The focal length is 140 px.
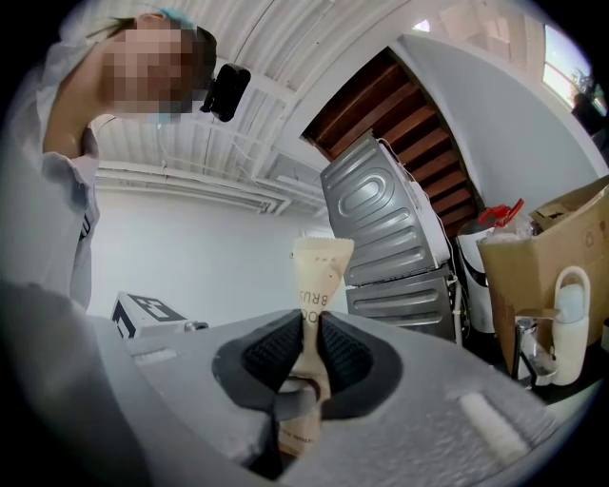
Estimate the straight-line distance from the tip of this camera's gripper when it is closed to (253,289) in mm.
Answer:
2014

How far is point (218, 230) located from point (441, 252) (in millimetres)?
2306

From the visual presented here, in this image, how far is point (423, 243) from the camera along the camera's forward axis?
0.498m

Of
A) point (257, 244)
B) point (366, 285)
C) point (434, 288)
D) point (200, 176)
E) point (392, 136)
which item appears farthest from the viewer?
point (257, 244)

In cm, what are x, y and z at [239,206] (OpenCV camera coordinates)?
(-112.2, -51.0, 217.1)

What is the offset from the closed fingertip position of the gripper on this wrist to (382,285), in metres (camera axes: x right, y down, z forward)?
(0.357, 0.174, 0.516)

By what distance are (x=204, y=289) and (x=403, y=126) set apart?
290.7 cm

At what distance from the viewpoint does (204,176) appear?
4.823ft

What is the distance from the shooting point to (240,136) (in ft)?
4.145

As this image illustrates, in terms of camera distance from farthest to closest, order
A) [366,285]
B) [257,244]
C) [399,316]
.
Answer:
[257,244] → [366,285] → [399,316]

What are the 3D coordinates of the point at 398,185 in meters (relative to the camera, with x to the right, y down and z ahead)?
(0.428, -0.250, 0.598)

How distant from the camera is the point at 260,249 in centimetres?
213.3

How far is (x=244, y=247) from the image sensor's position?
6.540ft

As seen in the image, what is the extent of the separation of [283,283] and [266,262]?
0.419 metres

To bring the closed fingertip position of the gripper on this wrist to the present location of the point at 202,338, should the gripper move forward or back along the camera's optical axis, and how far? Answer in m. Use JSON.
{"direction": "back", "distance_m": 0.052}

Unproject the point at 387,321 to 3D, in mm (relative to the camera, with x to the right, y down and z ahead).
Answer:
(375, 393, 575)

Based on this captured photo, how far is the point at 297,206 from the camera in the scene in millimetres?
2832

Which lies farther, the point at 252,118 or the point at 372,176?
the point at 252,118

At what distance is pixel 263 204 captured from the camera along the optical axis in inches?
88.83

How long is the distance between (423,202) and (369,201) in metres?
0.292

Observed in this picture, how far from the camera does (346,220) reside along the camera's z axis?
2.686ft

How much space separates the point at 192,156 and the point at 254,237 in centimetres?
146.0

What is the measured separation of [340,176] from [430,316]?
0.897m

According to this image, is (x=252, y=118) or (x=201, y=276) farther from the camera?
(x=201, y=276)

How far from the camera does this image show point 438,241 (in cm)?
48.0

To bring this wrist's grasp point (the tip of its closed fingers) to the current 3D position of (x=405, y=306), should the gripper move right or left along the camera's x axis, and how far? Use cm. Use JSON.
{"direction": "right", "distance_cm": 43.2}
